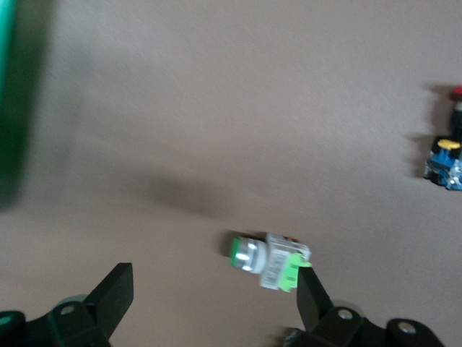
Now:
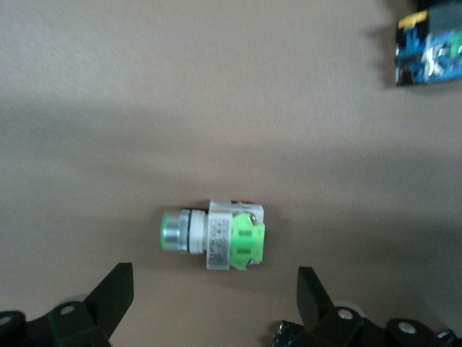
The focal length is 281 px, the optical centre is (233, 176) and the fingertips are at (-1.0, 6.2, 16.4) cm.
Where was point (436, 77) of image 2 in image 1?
[456, 186]
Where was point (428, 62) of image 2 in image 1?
[453, 176]
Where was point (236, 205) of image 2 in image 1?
[288, 242]
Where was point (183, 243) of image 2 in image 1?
[248, 265]
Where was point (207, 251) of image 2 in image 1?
[264, 273]
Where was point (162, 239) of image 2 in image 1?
[234, 260]
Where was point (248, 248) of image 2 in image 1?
[295, 277]
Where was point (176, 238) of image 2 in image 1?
[244, 261]
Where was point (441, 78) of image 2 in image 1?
[459, 188]
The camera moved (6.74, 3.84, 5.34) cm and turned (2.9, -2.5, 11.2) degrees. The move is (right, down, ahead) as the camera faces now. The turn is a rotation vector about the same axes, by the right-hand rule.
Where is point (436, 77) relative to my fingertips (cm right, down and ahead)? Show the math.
Same point in image 1: (456, 186)
Lens distortion: small
With the camera's turn undone = (456, 186) rotated by (-2.9, 2.5, -11.2) degrees = (475, 154)
Shift in y = 154 - 77 = 77 px
Pixels from centre = 154 - 176 = -22 px
Depth = (focal length · move down - pixels from centre · move ahead) / shift = (281 · 3.84 - (-22) · 5.34) / 77 = (1079.04 - (-117.48)) / 77 = 1196.52 / 77 = 15.5 cm
Right of the camera ≈ 11.3 cm
Down from the camera ≈ -5.6 cm
From the fingertips = (right, down, depth) - fingertips = (11.3, -5.6, 15.5) - (-1.0, 6.2, 16.4) = (12.3, -11.8, -0.9) cm
Between the fingers? no
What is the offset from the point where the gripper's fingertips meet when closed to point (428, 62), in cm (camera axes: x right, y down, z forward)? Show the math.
Same point in image 1: (453, 176)
Lens distortion: small
With the camera's turn undone = (453, 176) rotated by (-2.9, 2.5, -11.2) degrees = (470, 145)
Shift in y = 145 - 62 = 83 px
Pixels from centre = 145 - 176 = -31 px
Depth = (focal length · move down - pixels from centre · move ahead) / shift = (281 · 3.84 - (-31) · 5.34) / 83 = (1079.04 - (-165.54)) / 83 = 1244.58 / 83 = 15.0 cm
Right of the camera = (x - centre x) · depth / focal length = (428 - 233) · 15.0 / 281 = 10.4 cm
Down from the camera = (y - centre y) · depth / focal length = (62 - 176) · 15.0 / 281 = -6.1 cm
From the fingertips = (right, down, depth) - fingertips = (10.4, -6.1, 15.0) - (-1.0, 6.2, 16.4) = (11.4, -12.3, -1.4) cm
Between the fingers? no
